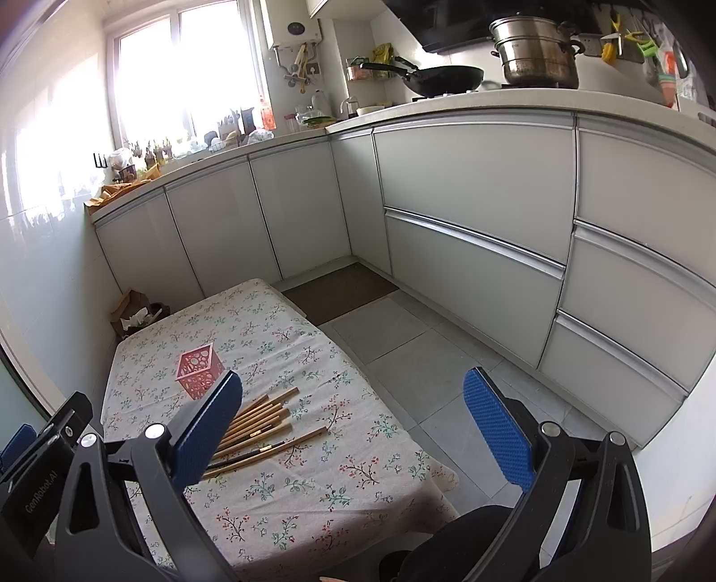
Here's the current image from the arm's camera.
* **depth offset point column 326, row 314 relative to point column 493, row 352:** 0.372 meters
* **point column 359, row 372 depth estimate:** 0.486 meters
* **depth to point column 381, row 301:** 1.229 meters
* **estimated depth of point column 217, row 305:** 0.783 meters
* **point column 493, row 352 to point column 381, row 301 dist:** 0.550 meters
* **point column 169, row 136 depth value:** 1.255 meters
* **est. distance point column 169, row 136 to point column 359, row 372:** 1.830 meters
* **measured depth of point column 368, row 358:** 0.950 meters
